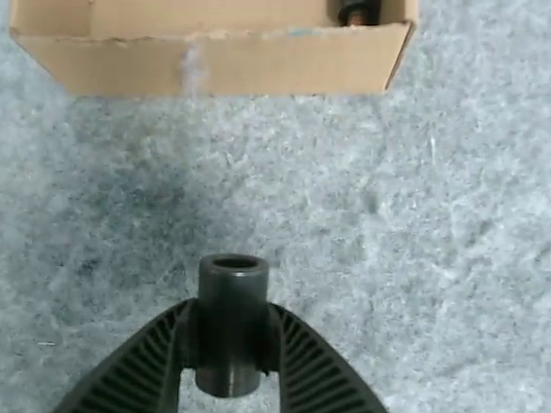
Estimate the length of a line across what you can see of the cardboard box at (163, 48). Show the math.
Real size ≈ 14.7 cm
Opposite edges: (24, 48), (404, 48)
Size in pixels = 404 - 24 = 380 px
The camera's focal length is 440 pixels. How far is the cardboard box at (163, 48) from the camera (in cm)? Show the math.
Distance = focal length · real size / size in pixels = 440 · 14.7 / 380 = 17.0 cm
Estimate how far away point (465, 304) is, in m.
0.182
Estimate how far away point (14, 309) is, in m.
0.202
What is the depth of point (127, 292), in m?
0.198
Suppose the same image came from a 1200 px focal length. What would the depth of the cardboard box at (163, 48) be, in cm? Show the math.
Distance = focal length · real size / size in pixels = 1200 · 14.7 / 380 = 46.4 cm
